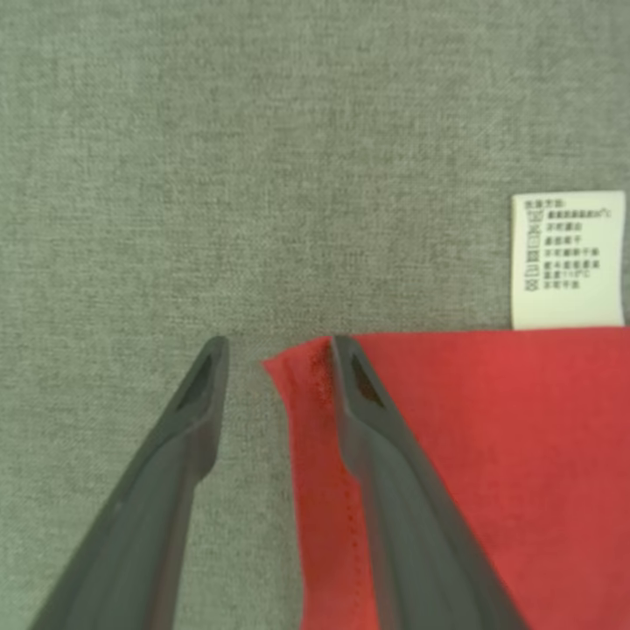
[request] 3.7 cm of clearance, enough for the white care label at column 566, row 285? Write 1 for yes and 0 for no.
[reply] 1
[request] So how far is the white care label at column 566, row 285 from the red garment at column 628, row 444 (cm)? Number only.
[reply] 4.7
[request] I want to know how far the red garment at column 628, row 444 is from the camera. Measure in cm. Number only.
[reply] 10.2
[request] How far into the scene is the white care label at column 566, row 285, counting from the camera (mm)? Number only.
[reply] 92
